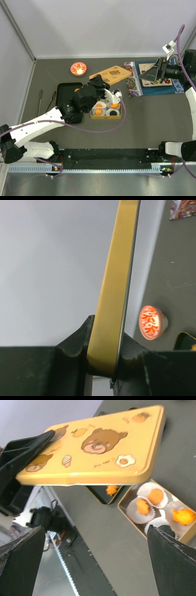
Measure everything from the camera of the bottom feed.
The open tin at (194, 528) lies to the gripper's right.
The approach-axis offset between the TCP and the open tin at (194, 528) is 139 millimetres.
